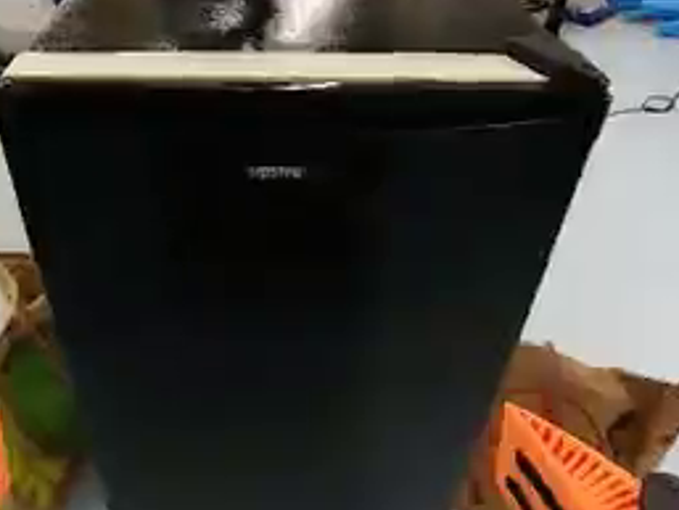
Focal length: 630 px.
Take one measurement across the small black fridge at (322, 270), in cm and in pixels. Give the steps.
Real size ≈ 44.7 cm
Endpoints: (42, 268), (541, 272)
Apparent size = √((541 - 42)² + (272 - 268)²) = 499 px
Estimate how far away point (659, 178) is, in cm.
183.1
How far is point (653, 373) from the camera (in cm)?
127.1
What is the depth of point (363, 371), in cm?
64.3
